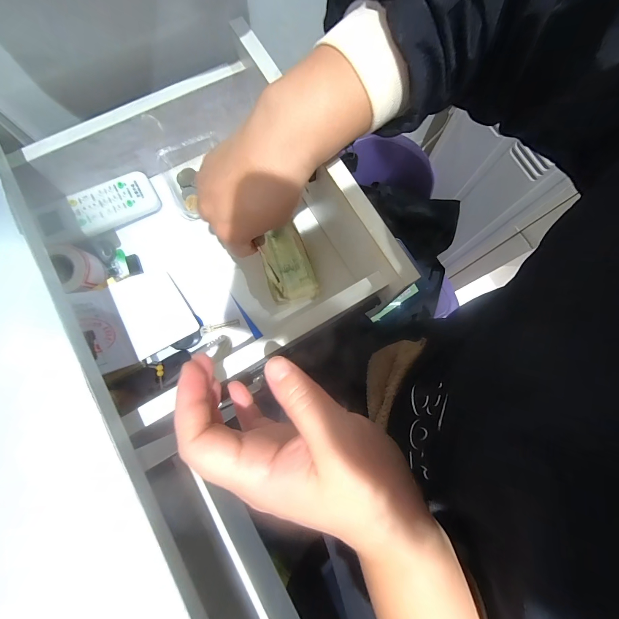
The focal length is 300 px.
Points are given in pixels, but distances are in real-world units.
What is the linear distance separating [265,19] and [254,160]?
0.219 metres

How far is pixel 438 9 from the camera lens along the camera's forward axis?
0.570 ft

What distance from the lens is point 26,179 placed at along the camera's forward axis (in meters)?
0.287

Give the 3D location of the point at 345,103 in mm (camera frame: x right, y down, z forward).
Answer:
(24, -134, 193)

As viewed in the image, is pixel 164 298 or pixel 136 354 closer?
pixel 136 354

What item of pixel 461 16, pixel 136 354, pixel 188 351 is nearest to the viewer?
pixel 461 16

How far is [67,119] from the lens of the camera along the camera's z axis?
29.7 cm

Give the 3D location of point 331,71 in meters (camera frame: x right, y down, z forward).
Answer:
(0.015, -0.151, 0.188)

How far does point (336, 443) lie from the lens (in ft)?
0.440

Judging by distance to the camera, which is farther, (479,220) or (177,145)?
(479,220)

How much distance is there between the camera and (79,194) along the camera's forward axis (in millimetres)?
321

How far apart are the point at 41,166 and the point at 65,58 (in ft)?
0.761

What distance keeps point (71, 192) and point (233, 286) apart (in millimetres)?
193

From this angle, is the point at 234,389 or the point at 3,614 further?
the point at 3,614

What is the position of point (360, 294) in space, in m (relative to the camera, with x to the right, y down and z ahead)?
(0.044, -0.012, 0.252)

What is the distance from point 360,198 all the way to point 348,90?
7.4 centimetres

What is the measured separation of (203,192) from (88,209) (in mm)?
169

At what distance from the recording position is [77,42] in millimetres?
387

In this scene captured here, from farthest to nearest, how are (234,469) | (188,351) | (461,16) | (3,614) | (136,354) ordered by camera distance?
(3,614) → (188,351) → (136,354) → (461,16) → (234,469)

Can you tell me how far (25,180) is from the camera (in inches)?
11.33

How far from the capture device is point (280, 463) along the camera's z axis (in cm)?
13.9

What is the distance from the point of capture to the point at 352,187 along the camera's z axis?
24.2 centimetres

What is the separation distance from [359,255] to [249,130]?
16.7cm
